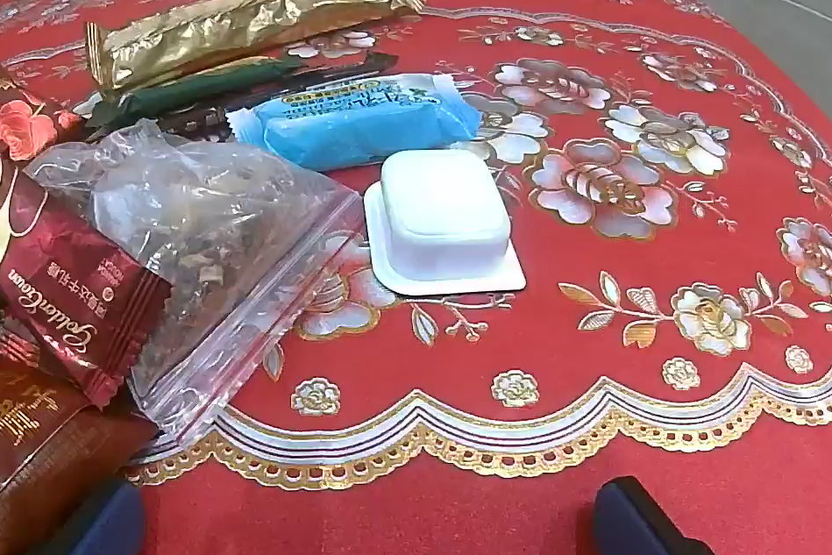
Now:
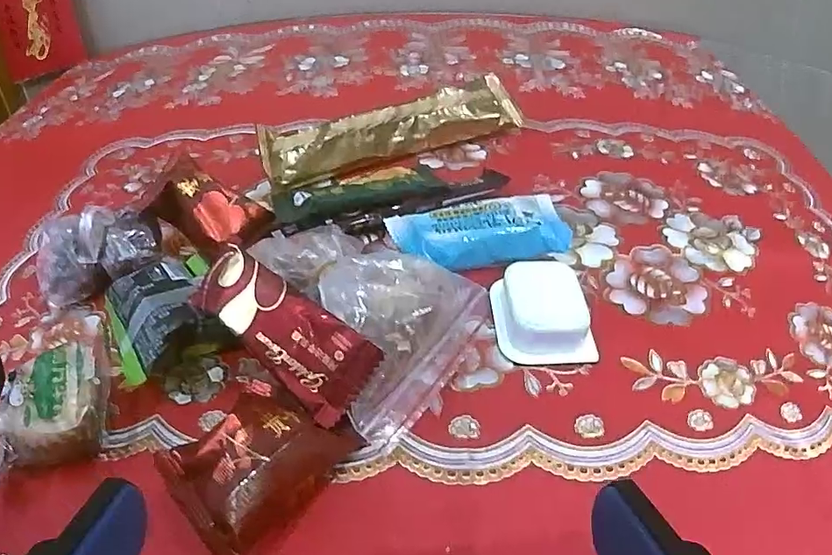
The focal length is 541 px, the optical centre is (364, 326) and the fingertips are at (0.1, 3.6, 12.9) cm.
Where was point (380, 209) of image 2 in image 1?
[222, 103]
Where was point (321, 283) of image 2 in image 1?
[97, 190]
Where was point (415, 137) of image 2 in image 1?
[282, 22]
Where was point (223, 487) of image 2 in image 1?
out of view
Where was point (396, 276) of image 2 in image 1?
[211, 174]
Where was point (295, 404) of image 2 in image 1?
[61, 374]
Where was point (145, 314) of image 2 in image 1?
out of view
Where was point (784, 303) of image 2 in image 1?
[769, 217]
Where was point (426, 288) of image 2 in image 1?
[251, 185]
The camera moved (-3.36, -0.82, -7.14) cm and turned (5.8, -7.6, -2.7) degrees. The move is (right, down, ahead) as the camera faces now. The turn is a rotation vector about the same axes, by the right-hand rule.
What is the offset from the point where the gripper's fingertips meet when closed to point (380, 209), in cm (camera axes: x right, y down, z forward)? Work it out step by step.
Same point in image 1: (222, 103)
Lens distortion: too large to triangulate
Depth ≈ 27.7 cm
Right of the camera = (x - centre x) × depth / focal length = (380 - 364) × 27.7 / 541 = 0.8 cm
Down from the camera = (y - centre y) × depth / focal length = (209 - 326) × 27.7 / 541 = -6.0 cm
From the fingertips = (right, down, depth) - fingertips = (0.8, -6.0, 27.7) - (0.1, 3.6, 12.9) = (0.7, -9.6, 14.8) cm
Would closing now pinch that exact spot? no
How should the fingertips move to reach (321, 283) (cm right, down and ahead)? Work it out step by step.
Same point in image 1: (97, 190)
Lens distortion: too large to triangulate
Depth ≈ 20.5 cm
Right of the camera = (x - centre x) × depth / focal length = (321 - 364) × 20.5 / 541 = -1.6 cm
Down from the camera = (y - centre y) × depth / focal length = (283 - 326) × 20.5 / 541 = -1.6 cm
From the fingertips = (right, down, depth) - fingertips = (-1.6, -1.6, 20.5) - (0.1, 3.6, 12.9) = (-1.7, -5.2, 7.6) cm
Would closing now pinch that exact spot? no
